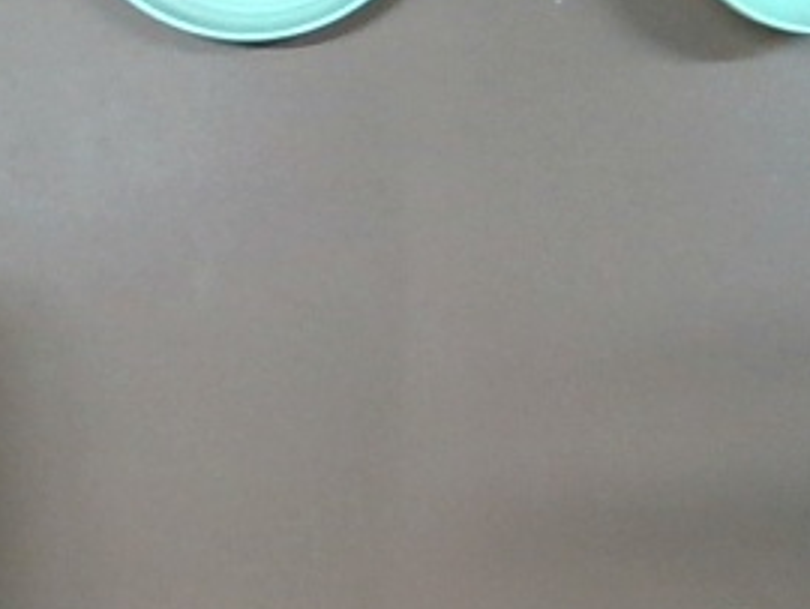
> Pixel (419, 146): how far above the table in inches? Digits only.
0.0
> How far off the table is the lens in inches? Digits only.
23.3
